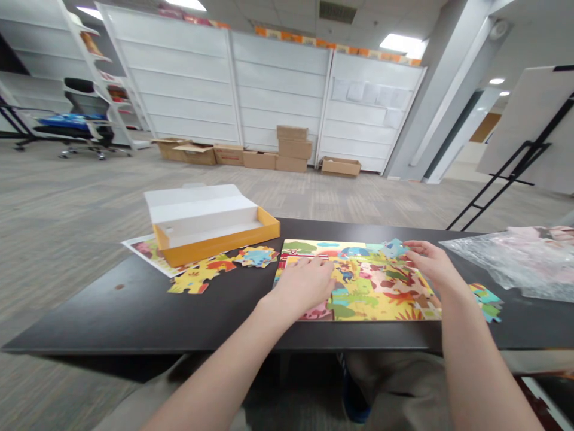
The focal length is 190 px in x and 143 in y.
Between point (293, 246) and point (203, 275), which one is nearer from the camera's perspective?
point (203, 275)

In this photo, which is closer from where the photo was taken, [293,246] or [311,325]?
[311,325]

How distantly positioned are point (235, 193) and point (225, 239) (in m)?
0.24

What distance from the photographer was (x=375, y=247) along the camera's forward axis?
431mm

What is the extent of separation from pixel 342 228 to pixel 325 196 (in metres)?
0.62

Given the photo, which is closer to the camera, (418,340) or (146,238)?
(418,340)

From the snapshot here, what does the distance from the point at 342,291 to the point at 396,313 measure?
99mm

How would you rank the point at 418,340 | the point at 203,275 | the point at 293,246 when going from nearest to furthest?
the point at 418,340
the point at 203,275
the point at 293,246

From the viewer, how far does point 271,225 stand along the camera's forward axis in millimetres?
450

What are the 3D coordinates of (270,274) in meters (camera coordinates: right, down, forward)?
(-0.031, 0.156, 0.382)

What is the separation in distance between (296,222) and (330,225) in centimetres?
29.6

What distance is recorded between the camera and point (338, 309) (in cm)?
29.2

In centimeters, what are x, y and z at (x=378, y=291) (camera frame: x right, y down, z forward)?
(17.2, 19.0, 31.8)

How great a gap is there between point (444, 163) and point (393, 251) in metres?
3.40

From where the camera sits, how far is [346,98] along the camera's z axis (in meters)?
2.29

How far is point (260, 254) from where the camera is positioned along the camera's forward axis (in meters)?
0.42

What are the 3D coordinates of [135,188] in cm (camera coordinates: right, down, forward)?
(-127.6, -30.0, 194.6)

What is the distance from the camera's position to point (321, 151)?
283.5cm

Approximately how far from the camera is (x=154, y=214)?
0.48 metres

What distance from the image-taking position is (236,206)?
52.7 centimetres

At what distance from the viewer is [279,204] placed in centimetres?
180.5

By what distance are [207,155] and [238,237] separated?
8.989ft

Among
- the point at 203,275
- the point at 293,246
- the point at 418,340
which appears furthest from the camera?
the point at 293,246
